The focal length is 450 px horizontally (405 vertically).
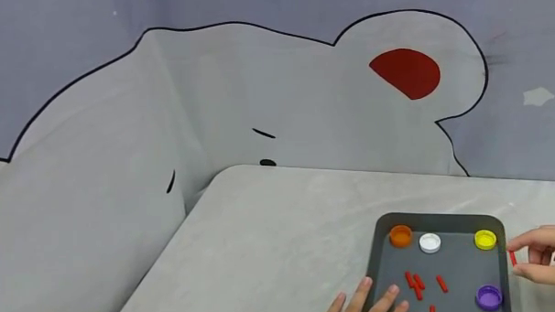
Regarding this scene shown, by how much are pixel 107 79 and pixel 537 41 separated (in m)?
0.586

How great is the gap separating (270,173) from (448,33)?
0.441 m

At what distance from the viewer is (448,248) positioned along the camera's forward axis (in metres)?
0.639

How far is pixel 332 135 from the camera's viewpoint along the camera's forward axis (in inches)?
30.73

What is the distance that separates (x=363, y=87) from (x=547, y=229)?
0.356m

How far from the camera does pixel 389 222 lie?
682 millimetres

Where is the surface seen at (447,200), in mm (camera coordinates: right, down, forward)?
(274, 85, 710)

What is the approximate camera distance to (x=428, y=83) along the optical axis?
25.14 inches

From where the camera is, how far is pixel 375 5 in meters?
0.578

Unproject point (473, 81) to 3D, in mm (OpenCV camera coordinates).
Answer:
(274, -115, 590)

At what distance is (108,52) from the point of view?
0.659 meters

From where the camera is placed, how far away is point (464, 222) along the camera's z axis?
2.136 feet

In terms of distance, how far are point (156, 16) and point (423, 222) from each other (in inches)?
20.33

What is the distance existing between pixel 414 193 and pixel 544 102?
272mm

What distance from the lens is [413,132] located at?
714 mm

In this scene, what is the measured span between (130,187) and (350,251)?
33.4 cm

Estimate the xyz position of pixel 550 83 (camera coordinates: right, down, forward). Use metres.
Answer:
(0.389, -0.112, 0.571)

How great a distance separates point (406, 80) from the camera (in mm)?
648
